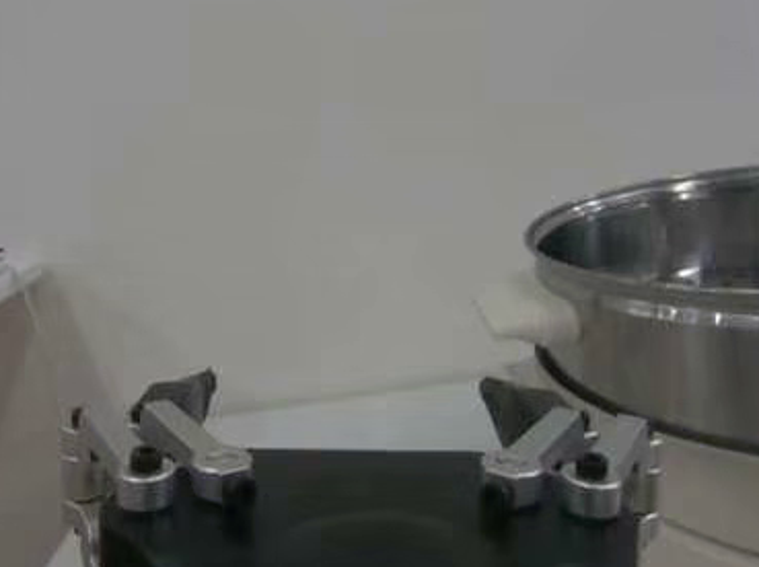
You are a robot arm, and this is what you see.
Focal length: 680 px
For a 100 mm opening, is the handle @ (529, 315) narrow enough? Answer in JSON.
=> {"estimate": true}
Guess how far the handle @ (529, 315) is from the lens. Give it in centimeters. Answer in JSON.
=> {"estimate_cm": 36.7}
